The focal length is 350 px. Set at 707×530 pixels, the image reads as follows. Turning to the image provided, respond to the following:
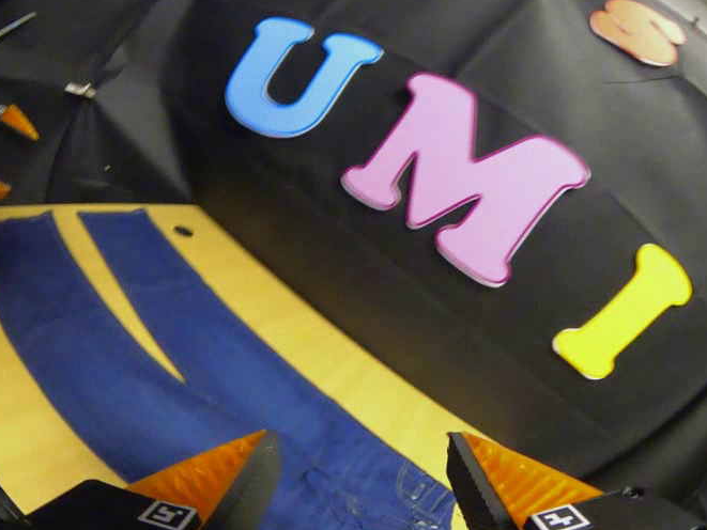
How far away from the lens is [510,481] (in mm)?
78

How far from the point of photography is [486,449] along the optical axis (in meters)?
0.105

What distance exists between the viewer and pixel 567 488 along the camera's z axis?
6.5 centimetres

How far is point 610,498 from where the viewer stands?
0.156 ft
